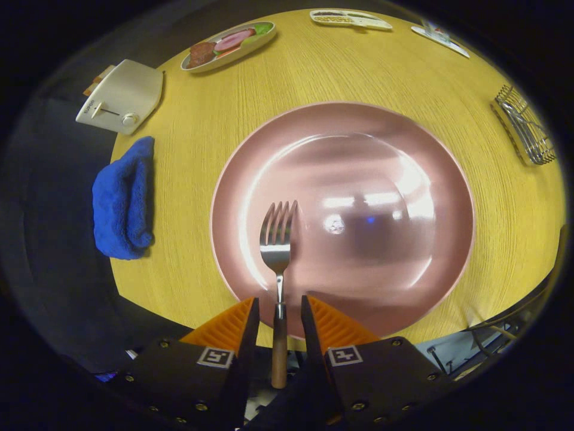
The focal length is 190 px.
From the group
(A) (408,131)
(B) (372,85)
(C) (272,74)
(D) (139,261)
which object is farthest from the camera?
(D) (139,261)

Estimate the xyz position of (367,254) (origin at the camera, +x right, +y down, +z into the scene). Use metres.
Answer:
(0.062, 0.034, 0.136)

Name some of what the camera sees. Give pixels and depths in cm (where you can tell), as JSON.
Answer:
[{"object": "blue cloth", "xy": [124, 200], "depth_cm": 17.6}, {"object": "round yellow wooden table", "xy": [194, 149], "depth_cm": 20.3}, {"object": "wire cutlery holder", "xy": [527, 127]}, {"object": "fork", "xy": [277, 239], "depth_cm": 14.3}, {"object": "white toaster", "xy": [122, 96]}, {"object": "big pink plate", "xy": [432, 180], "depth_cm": 11.4}]

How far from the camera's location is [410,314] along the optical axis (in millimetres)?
104

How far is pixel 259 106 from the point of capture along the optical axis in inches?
6.90

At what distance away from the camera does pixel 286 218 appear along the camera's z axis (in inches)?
5.87

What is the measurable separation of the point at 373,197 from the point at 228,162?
0.392ft

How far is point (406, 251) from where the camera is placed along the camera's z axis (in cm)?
12.5

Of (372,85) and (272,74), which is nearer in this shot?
(372,85)

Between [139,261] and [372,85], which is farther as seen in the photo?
[139,261]

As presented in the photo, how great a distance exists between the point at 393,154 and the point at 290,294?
15.5 centimetres

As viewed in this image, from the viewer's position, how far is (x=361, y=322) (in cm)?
12.3

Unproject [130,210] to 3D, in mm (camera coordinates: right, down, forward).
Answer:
(-201, -8, 186)

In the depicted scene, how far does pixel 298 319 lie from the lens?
13.6cm

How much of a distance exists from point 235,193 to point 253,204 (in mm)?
18

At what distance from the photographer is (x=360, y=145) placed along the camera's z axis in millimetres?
136

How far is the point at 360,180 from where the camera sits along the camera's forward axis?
5.45 inches

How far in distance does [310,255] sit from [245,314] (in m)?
0.073
